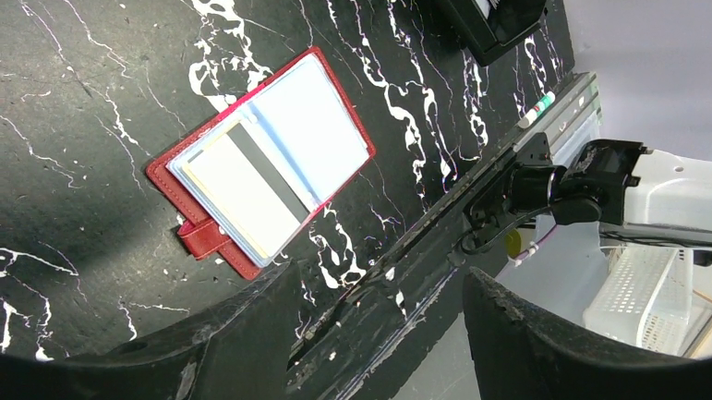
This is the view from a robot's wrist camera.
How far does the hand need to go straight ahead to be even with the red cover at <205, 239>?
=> 3.0 in.
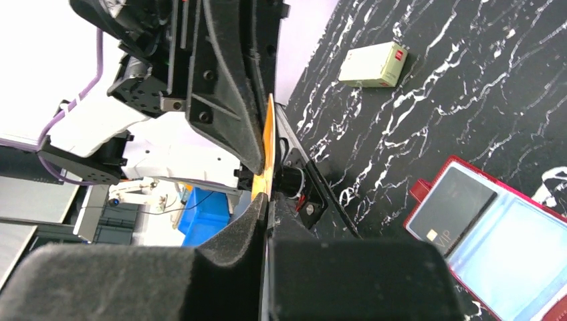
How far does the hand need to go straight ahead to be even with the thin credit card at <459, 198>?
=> 3.2 in.
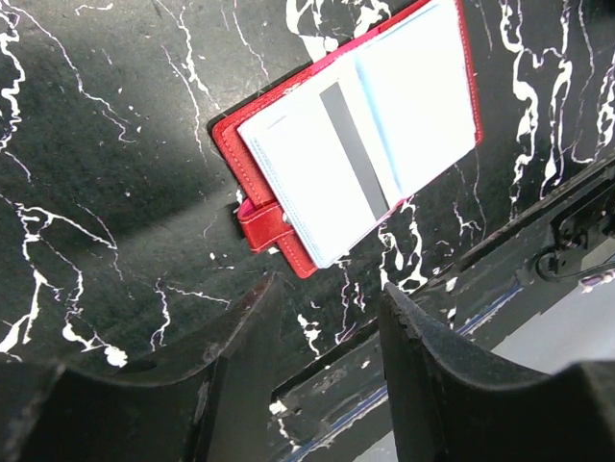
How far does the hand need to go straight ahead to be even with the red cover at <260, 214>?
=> 2.4 in.
